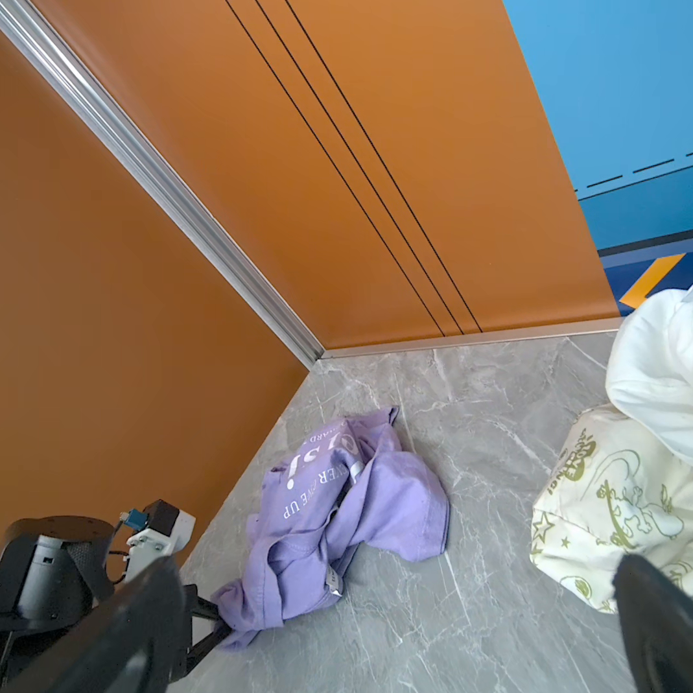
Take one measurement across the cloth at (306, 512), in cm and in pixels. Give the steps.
Actual span ≈ 15.2 cm
Edge pixels: (283, 462), (342, 588)
Span in the image = √((342 − 283)² + (588 − 462)²) = 139 px
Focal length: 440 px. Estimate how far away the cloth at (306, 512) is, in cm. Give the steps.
Depth = focal length × actual span ÷ span in the image = 440 × 15.2 ÷ 139 = 48.1 cm
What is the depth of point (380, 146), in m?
0.533
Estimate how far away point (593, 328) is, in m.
0.539
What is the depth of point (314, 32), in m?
0.471
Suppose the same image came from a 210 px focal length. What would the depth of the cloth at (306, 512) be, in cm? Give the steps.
Depth = focal length × actual span ÷ span in the image = 210 × 15.2 ÷ 139 = 23.0 cm
